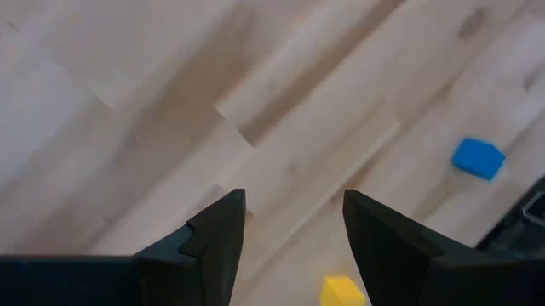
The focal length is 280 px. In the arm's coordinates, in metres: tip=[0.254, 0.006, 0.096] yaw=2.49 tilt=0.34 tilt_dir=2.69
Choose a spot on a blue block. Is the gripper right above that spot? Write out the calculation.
Blue block: pixel (478, 159)
Where the gripper would land: (239, 142)
Error right in the image ≈ 0.237 m
Error up in the image ≈ -0.033 m
Image right, in the arm's axes = (cos(yaw), sin(yaw)) = (cos(2.49), sin(2.49)) = (-0.795, 0.606)
Image up, in the arm's axes = (-sin(yaw), cos(yaw)) = (-0.606, -0.795)
Move = error right · image right + error up · image up = 0.237 · (-0.795, 0.606) + (-0.033) · (-0.606, -0.795) = (-0.168, 0.170) m
New position = tip + move = (0.254, 0.006) + (-0.168, 0.170) = (0.086, 0.176) m
Distance to move = √((-0.168)² + 0.170²) = 0.239 m
Lined up (within 0.02 m)? 0.239 ≥ 0.02, so no
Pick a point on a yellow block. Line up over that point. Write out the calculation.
Yellow block: pixel (341, 291)
Where the gripper would land: (239, 142)
Error right in the image ≈ 0.095 m
Error up in the image ≈ -0.161 m
Image right, in the arm's axes = (cos(yaw), sin(yaw)) = (cos(2.49), sin(2.49)) = (-0.795, 0.606)
Image up, in the arm's axes = (-sin(yaw), cos(yaw)) = (-0.606, -0.795)
Move = error right · image right + error up · image up = 0.095 · (-0.795, 0.606) + (-0.161) · (-0.606, -0.795) = (0.022, 0.186) m
New position = tip + move = (0.254, 0.006) + (0.022, 0.186) = (0.276, 0.192) m
Distance to move = √(0.022² + 0.186²) = 0.187 m
Lined up before moving (within 0.02 m)? 0.187 ≥ 0.02, so no
